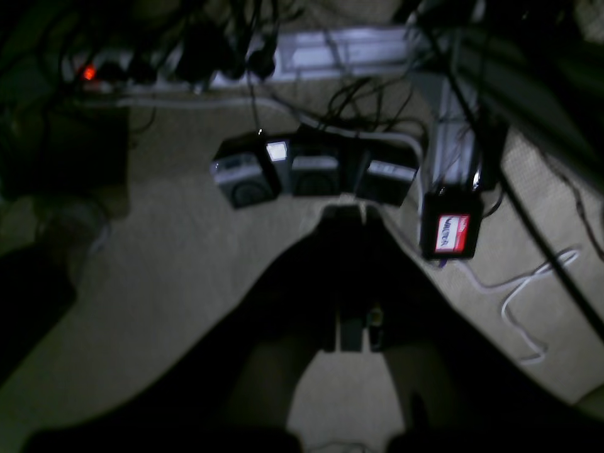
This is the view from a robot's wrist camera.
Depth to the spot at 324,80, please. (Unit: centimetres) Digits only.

54.4

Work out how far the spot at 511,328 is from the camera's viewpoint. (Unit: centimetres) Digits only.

83.3

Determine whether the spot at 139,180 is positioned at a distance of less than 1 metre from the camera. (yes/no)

Yes.

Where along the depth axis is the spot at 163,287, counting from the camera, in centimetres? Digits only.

82.1

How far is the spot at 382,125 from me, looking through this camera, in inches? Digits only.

22.4

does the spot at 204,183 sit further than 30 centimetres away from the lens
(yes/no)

Yes.

